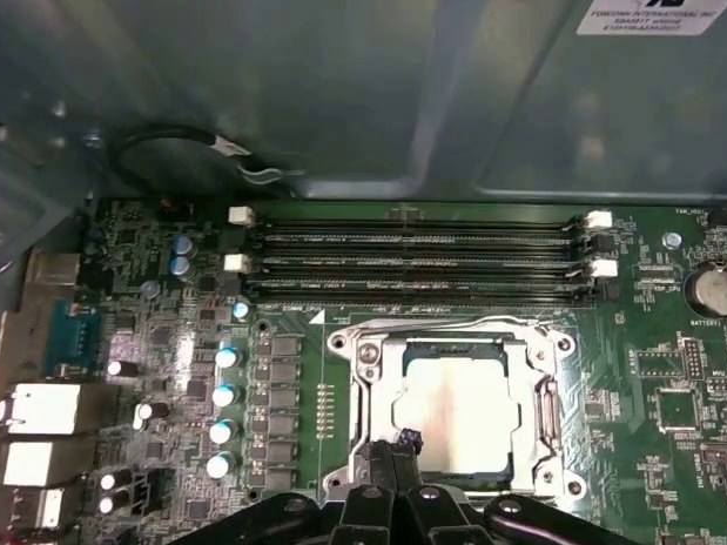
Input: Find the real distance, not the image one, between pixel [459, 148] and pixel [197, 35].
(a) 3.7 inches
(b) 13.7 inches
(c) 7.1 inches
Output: (a)
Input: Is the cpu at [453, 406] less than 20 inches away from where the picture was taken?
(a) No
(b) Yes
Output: (b)
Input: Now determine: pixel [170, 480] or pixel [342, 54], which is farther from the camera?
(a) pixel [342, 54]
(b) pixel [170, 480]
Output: (b)
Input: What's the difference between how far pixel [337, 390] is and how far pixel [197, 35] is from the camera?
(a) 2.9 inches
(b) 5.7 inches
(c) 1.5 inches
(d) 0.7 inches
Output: (a)
